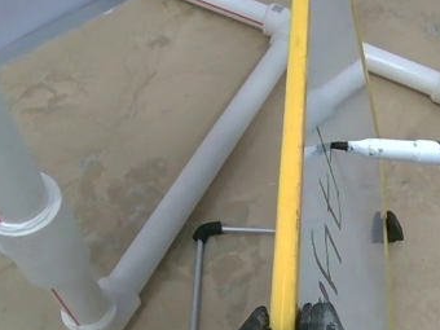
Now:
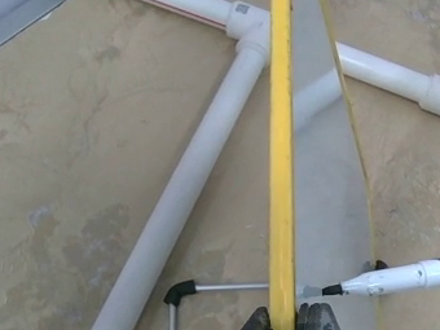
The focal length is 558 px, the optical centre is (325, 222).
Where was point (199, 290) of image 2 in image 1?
[225, 231]
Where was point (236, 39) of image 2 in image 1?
[270, 35]
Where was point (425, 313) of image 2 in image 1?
[431, 269]
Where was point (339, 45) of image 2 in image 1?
[364, 44]
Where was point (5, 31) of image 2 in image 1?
[74, 20]
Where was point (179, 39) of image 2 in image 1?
[221, 35]
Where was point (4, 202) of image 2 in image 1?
[60, 149]
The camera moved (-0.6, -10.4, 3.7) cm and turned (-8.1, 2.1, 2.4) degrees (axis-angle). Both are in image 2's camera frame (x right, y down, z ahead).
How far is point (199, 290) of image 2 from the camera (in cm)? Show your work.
In image 1: (225, 231)
Lens distortion: small
Corrected for the turn = (225, 231) rotated by (8.1, -2.1, -2.4) degrees = (202, 156)
Parallax in y = 156 - 290 = -134 px
Pixels from centre = 156 - 222 = -66 px
Depth = (focal length * move down - pixels from centre * move ahead) / parallax = (558 * (-10.4) - (-66) * 3.7) / (-134) = (-5803.2 - (-244.2)) / (-134) = -5559 / (-134) = 41.5 cm
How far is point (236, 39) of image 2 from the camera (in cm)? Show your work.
In image 1: (270, 35)
Lens distortion: small
Corrected for the turn = (270, 35) rotated by (8.1, -2.1, -2.4) degrees = (235, -56)
Parallax in y = -56 - 39 = -95 px
Pixels from centre = -56 - 222 = -278 px
Depth = (focal length * move down - pixels from centre * move ahead) / parallax = (558 * (-10.4) - (-278) * 3.7) / (-95) = (-5803.2 - (-1028.6)) / (-95) = -4774.6 / (-95) = 50.3 cm
